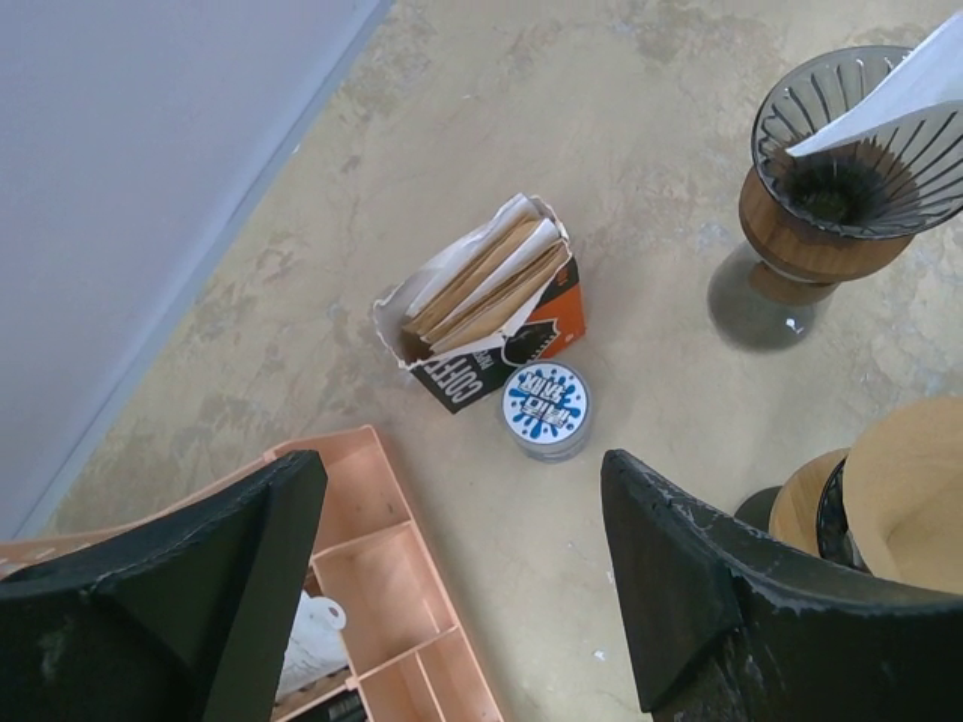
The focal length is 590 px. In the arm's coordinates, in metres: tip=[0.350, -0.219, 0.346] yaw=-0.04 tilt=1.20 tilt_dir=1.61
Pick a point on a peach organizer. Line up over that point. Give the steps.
Peach organizer: pixel (413, 661)
Spot straight below the gripper: (556, 546)
Gap right in the picture ≈ -0.095 m
Gap up in the picture ≈ -0.076 m
Picture right, in the arm's axes = (cos(yaw), sin(yaw)) = (cos(-0.04), sin(-0.04)) = (0.999, -0.040)
Picture up, in the arm's axes = (-sin(yaw), cos(yaw)) = (0.040, 0.999)
Move = gap right × picture right + gap up × picture up = -0.095 × (0.999, -0.040) + (-0.076) × (0.040, 0.999) = (-0.098, -0.072) m
New position = tip + move = (0.350, -0.219) + (-0.098, -0.072) = (0.252, -0.291) m
Length of the move = √((-0.098)² + (-0.072)²) = 0.122 m
Lined up before moving (within 0.02 m)? 0.122 ≥ 0.02, so no
